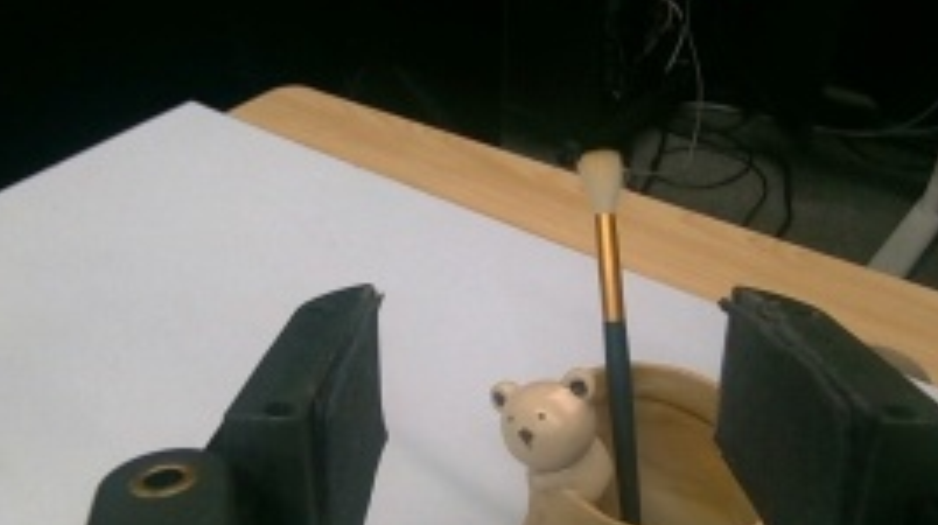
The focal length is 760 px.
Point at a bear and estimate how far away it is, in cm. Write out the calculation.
Location: (544, 411)
Edges: (541, 381), (563, 487)
Span in pixels = sqrt((563 - 541)**2 + (487 - 381)**2) = 108 px
Physical span ~ 3.2 cm
Distance from the camera = focal length * physical span / span in pixels = 760 * 3.2 / 108 = 22.5 cm
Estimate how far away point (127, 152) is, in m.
0.572
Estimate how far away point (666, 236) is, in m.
0.476
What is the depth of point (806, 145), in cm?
170.0
